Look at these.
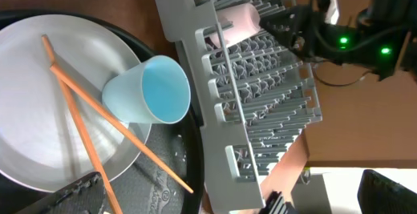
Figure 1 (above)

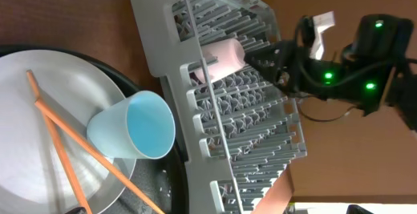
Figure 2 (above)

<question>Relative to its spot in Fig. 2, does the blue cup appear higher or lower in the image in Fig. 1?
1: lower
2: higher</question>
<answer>2</answer>
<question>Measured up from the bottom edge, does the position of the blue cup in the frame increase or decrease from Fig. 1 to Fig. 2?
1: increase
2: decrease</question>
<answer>2</answer>
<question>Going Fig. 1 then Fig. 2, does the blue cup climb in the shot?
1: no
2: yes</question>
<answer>1</answer>
